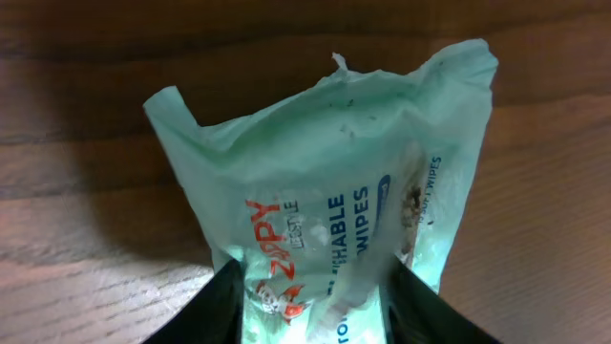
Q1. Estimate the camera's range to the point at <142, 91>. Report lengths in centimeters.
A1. 7.7 cm

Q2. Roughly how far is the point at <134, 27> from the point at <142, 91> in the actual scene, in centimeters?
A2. 1.5 cm

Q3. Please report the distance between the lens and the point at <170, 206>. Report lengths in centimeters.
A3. 8.9 cm

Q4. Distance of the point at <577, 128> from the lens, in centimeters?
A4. 13.6 cm

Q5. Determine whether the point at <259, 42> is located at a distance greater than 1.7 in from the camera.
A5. Yes

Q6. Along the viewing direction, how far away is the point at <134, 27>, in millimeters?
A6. 72 mm

